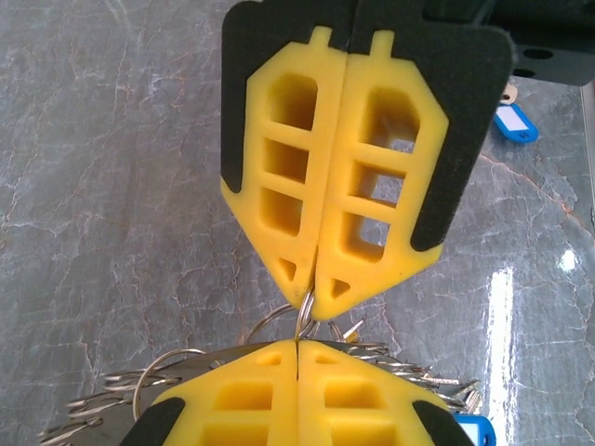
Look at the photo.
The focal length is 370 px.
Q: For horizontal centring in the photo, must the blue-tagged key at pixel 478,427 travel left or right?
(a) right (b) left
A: (b)
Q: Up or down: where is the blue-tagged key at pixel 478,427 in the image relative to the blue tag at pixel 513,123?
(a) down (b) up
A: (a)
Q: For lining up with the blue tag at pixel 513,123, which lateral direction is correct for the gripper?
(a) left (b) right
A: (b)
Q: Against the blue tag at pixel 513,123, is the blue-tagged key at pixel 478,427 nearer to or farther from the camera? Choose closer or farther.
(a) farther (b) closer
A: (b)
